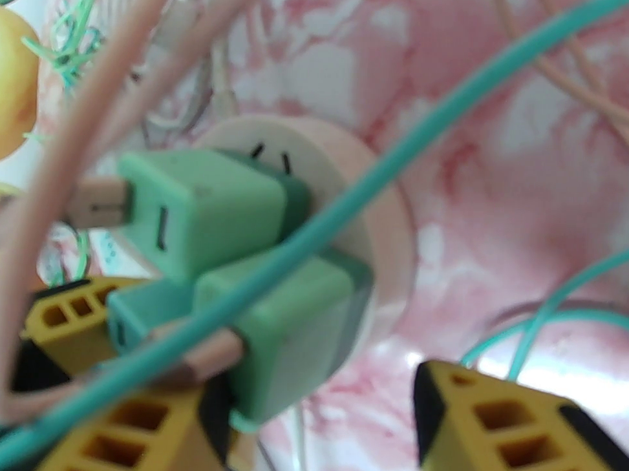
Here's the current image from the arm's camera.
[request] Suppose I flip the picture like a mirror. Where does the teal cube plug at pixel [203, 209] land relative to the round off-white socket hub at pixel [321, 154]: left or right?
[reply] right
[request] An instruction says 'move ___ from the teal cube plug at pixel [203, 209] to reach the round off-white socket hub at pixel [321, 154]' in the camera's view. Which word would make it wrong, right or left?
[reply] left
